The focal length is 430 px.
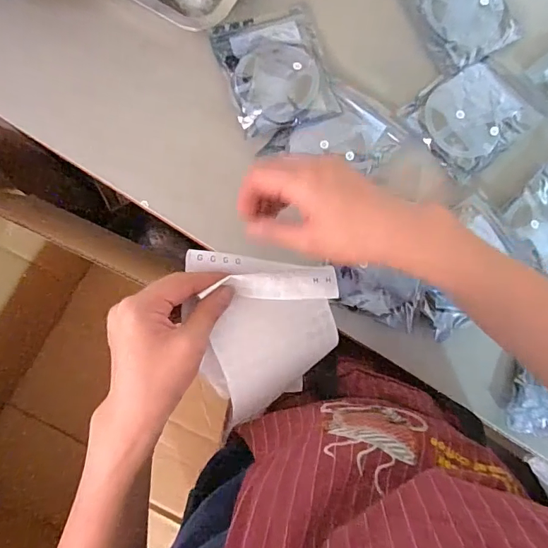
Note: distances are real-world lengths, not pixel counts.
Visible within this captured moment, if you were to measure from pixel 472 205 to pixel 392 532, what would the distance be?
1.305 feet

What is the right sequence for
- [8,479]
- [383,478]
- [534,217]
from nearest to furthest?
[383,478] → [534,217] → [8,479]

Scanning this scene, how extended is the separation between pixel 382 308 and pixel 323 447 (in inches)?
8.94

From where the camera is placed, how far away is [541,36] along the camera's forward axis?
547 mm

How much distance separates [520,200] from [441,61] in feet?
0.65

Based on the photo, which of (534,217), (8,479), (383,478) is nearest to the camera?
(383,478)

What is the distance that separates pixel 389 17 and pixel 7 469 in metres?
1.03

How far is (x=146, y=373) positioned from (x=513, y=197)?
0.47m

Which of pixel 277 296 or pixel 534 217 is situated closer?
pixel 277 296

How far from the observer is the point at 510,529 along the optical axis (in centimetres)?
22.7

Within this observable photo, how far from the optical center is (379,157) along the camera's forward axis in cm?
50.7

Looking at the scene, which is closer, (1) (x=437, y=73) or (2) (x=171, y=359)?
(2) (x=171, y=359)

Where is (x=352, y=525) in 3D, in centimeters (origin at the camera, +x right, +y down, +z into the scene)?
(4.3, 13.9, 24.4)

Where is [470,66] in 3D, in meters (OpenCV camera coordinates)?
(0.245, -0.259, 0.531)

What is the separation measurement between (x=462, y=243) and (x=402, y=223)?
5.5 centimetres

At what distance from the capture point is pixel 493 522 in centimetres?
23.2

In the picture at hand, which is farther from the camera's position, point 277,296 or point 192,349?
point 277,296

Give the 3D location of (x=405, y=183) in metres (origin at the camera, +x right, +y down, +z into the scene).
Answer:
(0.157, -0.108, 0.512)

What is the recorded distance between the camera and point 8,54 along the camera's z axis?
0.49 m

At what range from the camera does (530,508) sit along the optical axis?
0.24 meters

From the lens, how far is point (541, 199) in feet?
1.74

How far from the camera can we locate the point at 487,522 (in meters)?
0.23

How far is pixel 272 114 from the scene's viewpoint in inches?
19.49
